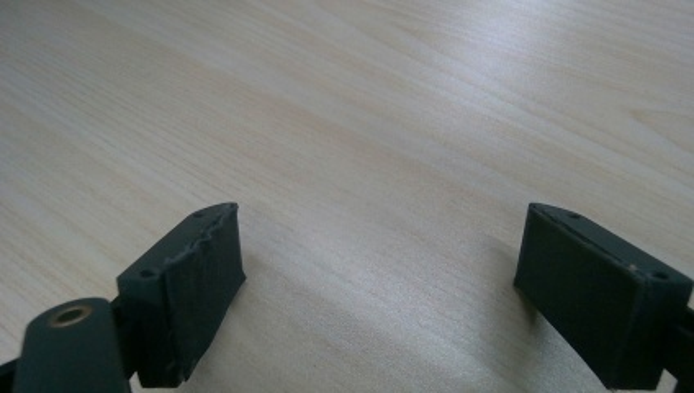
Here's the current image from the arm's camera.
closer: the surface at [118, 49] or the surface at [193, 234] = the surface at [193, 234]
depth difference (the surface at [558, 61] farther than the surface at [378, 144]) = 2 centimetres
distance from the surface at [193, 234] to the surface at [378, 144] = 8 centimetres
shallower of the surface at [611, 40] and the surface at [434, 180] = the surface at [434, 180]
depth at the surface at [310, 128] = 13 centimetres
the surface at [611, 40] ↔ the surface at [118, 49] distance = 21 centimetres
